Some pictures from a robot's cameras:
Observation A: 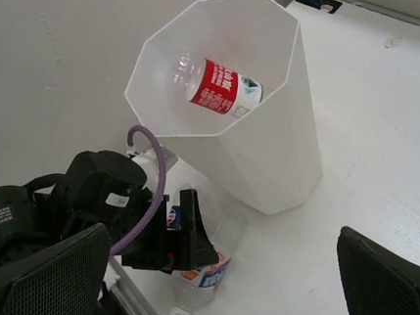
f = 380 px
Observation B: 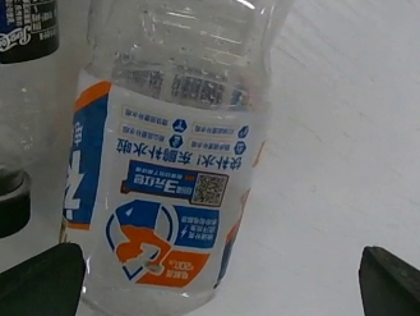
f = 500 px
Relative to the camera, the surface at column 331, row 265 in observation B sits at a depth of 26.7 cm.
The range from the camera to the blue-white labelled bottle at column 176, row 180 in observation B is 16.2 cm.
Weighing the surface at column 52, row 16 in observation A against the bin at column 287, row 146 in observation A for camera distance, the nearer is the bin at column 287, row 146 in observation A.
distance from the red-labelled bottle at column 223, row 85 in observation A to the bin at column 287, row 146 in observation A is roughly 12.5 cm
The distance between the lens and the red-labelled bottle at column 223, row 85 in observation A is 52.5 cm.
